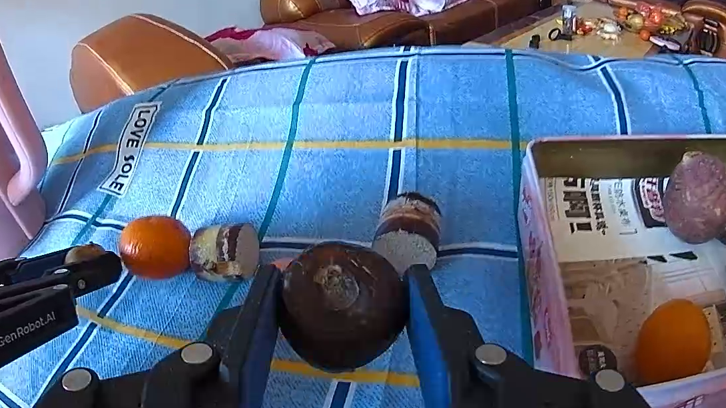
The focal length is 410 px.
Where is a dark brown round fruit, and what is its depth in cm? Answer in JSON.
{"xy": [343, 301], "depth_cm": 10.1}
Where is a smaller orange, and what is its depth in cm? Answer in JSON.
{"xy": [154, 244], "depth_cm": 20.9}
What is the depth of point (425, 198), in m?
0.208
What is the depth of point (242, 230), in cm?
21.7
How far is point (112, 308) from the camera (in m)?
0.216
